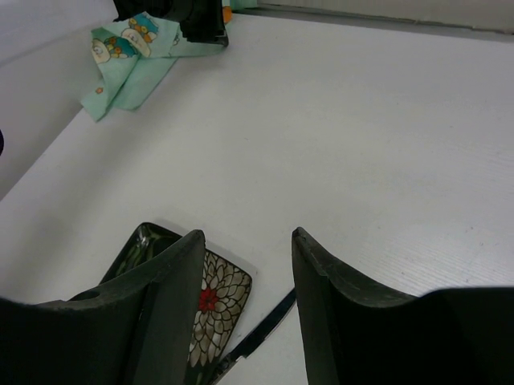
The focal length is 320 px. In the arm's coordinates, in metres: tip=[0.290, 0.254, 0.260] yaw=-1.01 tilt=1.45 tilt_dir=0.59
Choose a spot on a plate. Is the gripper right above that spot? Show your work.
Plate: at (217, 301)
Where the gripper would land: (317, 325)
Error right in the picture ≈ -0.111 m
Error up in the picture ≈ 0.032 m
Picture right, in the arm's axes = (cos(yaw), sin(yaw)) = (cos(-1.01), sin(-1.01)) = (0.532, -0.847)
Picture up, in the arm's axes = (-sin(yaw), cos(yaw)) = (0.847, 0.532)
Move = error right × picture right + error up × picture up = -0.111 × (0.532, -0.847) + 0.032 × (0.847, 0.532) = (-0.032, 0.111) m
New position = tip + move = (0.290, 0.254) + (-0.032, 0.111) = (0.258, 0.365) m
Length of the move = √((-0.032)² + 0.111²) = 0.116 m
Lined up (within 0.02 m)? 0.116 ≥ 0.02, so no
